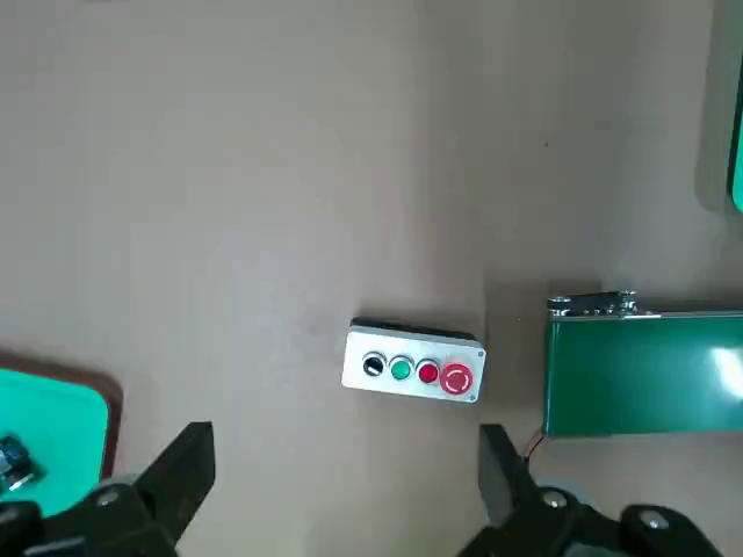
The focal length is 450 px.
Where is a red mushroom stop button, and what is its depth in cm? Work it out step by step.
Pixel: (455, 380)
Endpoints: (456, 363), (456, 395)
Span in the image = 395 - 363 = 32 px
Physical span ~ 3.7 cm
Depth = focal length * physical span / span in the image = 450 * 3.7 / 32 = 52.0 cm
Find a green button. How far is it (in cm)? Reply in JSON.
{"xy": [401, 368], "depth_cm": 54.1}
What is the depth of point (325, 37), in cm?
54.8
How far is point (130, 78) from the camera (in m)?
0.555
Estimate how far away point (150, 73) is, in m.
0.554
